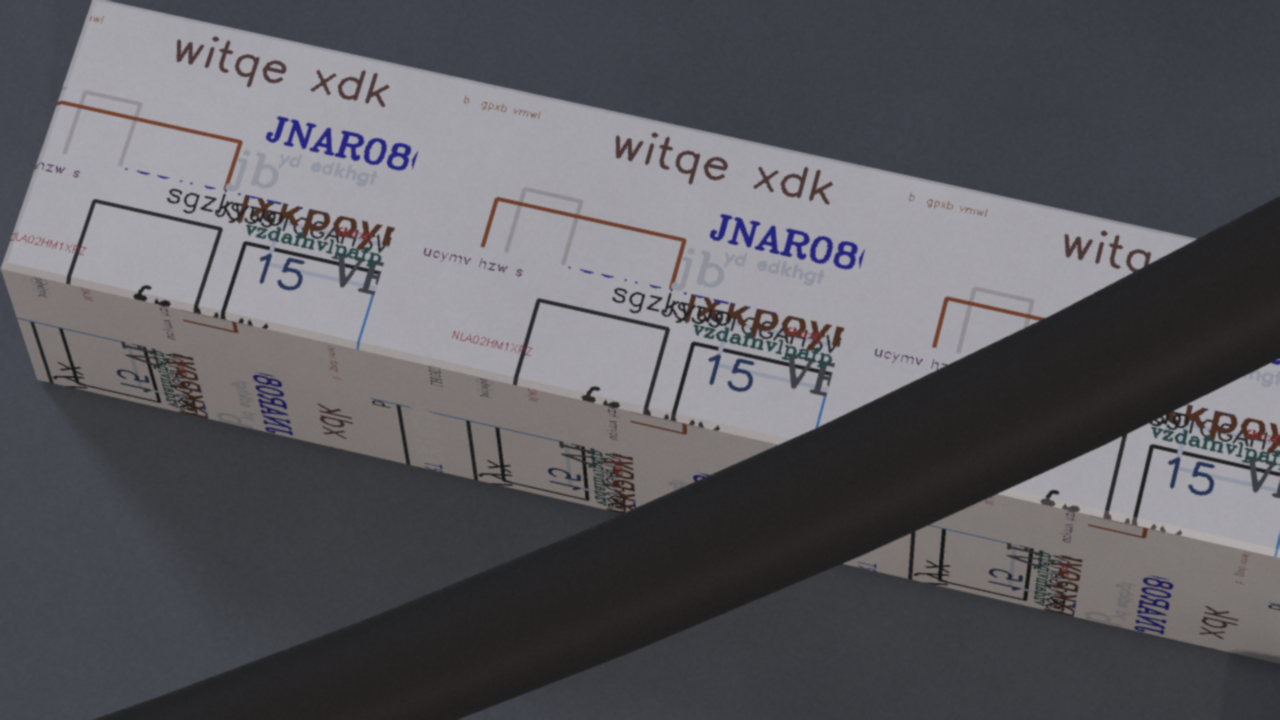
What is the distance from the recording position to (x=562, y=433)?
673 millimetres

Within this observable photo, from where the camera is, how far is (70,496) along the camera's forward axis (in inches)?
27.48

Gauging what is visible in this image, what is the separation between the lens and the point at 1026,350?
389mm

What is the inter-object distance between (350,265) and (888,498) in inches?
10.94

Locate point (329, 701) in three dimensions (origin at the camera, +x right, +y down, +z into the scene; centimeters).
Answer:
(-2.7, 3.0, 43.2)

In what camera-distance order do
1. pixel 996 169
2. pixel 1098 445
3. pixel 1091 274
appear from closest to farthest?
1. pixel 1098 445
2. pixel 1091 274
3. pixel 996 169

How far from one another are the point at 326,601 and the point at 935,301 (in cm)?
9.7

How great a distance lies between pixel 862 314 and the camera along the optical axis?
66.4cm

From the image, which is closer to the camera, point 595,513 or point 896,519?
point 896,519

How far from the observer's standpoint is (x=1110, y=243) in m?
0.668

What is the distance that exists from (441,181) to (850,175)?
0.056 meters

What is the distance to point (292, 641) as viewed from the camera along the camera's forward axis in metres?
0.688

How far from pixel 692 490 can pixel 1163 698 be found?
0.918ft

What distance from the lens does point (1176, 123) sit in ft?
2.356

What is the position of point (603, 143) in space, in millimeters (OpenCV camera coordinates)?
(-5, -30, 676)

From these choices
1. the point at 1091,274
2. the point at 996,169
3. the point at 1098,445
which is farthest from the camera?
the point at 996,169

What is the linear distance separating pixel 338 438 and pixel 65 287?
48 millimetres

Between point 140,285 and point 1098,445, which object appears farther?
point 140,285

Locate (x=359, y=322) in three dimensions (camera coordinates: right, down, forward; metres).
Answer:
(-0.038, -0.005, 0.666)

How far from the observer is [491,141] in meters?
0.676

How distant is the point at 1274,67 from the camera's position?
2.367 ft

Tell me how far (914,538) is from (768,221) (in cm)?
4.8
